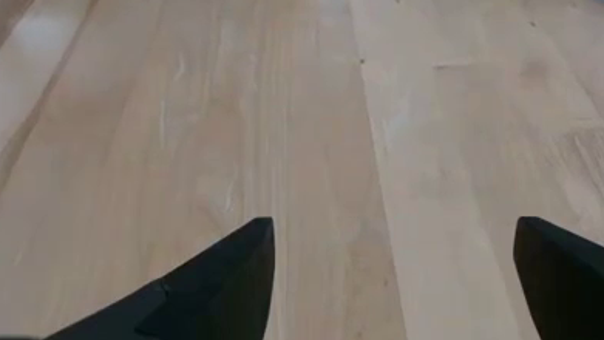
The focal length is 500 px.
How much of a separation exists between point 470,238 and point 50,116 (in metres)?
0.231

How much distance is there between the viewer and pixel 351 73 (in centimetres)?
30.7

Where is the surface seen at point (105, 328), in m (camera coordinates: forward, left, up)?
(0.063, 0.023, -0.019)

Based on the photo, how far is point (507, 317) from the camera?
0.195m

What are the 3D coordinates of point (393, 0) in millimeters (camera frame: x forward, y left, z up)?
(367, -69, 127)

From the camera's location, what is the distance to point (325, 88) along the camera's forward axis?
0.972ft

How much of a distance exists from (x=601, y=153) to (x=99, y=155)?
0.264 meters

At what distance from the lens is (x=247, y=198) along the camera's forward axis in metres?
0.242

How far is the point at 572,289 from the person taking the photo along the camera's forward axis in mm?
80

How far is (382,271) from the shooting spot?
212 millimetres

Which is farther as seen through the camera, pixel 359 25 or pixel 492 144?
pixel 359 25

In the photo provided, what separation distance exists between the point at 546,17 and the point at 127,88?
0.291 meters

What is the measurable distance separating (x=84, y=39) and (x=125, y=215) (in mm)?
157

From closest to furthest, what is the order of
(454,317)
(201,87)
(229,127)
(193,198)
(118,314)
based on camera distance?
(118,314)
(454,317)
(193,198)
(229,127)
(201,87)

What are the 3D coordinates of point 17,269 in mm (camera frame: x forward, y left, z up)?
(219, 117, -41)

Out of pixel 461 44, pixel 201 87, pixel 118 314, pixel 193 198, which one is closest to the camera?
pixel 118 314

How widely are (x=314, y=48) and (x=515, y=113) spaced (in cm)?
13.3

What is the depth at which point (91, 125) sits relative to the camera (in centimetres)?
27.8

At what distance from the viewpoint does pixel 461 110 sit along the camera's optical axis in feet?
0.921

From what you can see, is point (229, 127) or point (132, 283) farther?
point (229, 127)

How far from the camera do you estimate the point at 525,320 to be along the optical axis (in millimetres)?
194

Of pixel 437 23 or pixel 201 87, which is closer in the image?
pixel 201 87

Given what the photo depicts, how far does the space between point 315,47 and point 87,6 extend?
0.169 m
